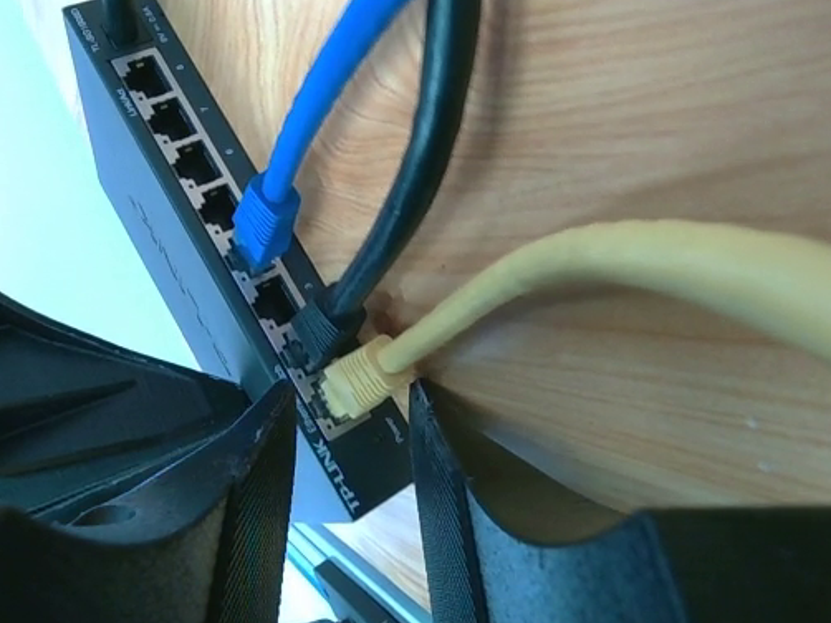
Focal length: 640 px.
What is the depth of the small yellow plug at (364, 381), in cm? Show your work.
Physical size ≈ 1.3 cm
Endpoints: (348, 356), (379, 404)
Size in the image = sqrt((379 - 348)^2 + (404 - 356)^2) = 57 px
Depth = focal length * physical size / size in the image = 640 * 1.3 / 57 = 14.6 cm
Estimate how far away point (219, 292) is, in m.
0.17
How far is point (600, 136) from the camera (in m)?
0.07
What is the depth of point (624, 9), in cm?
6.3
